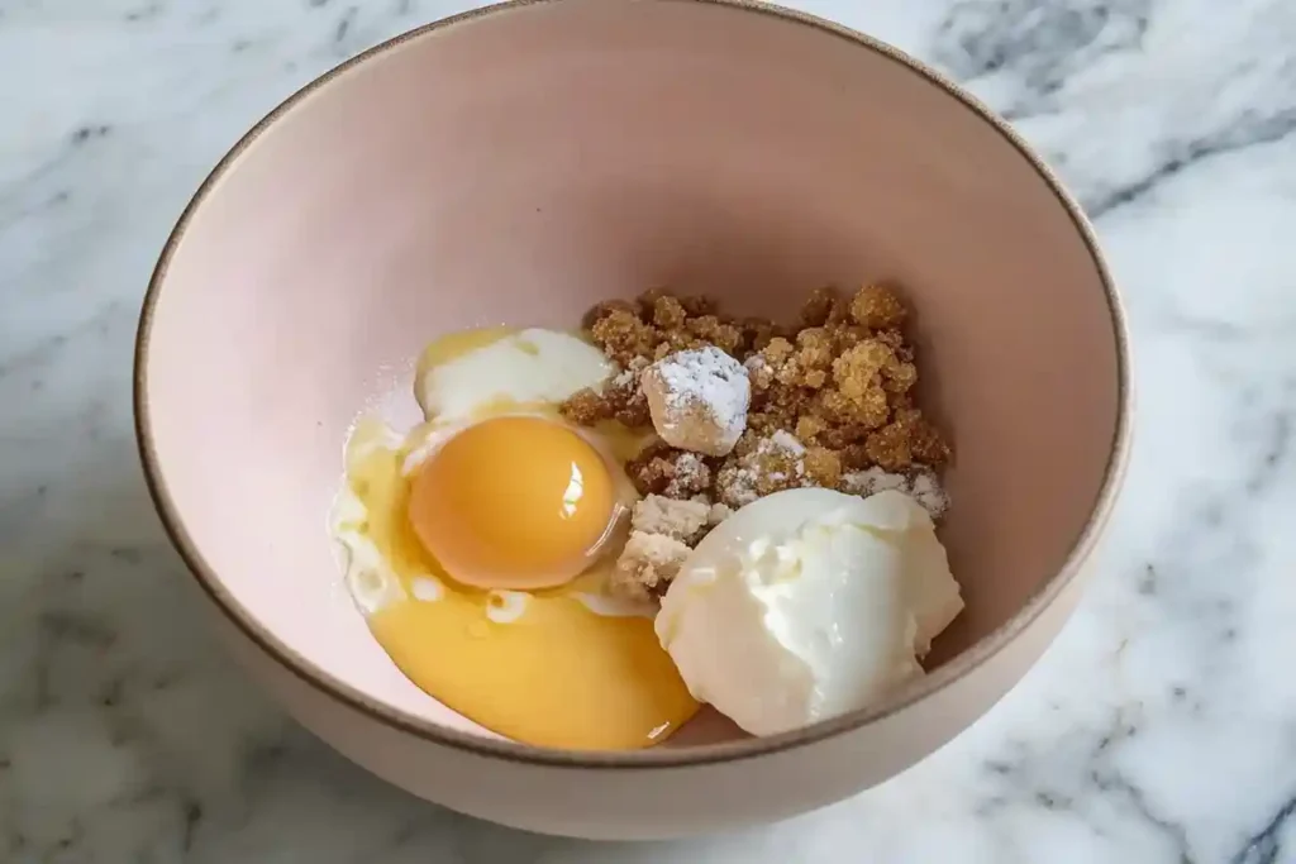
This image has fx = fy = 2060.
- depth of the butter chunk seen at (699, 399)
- I'd say 38.3 cm.
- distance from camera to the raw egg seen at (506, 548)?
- Approximately 38.1 cm.
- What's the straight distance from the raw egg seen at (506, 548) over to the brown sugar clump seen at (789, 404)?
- approx 6.0 cm
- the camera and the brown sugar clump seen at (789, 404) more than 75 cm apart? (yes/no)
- No
